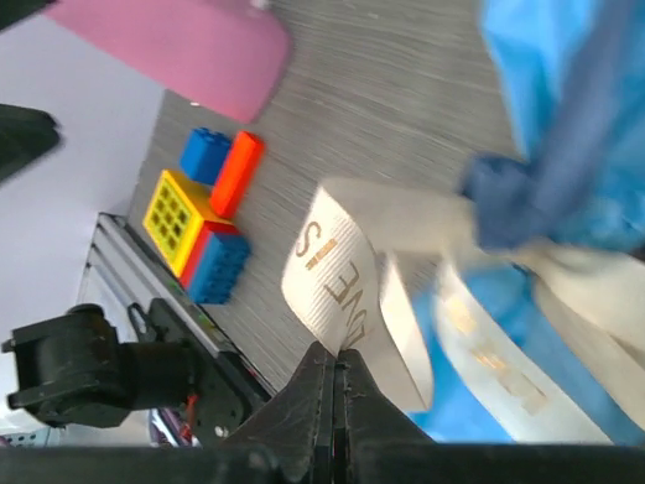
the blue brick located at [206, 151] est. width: 4 centimetres
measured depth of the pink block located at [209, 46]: 42 centimetres
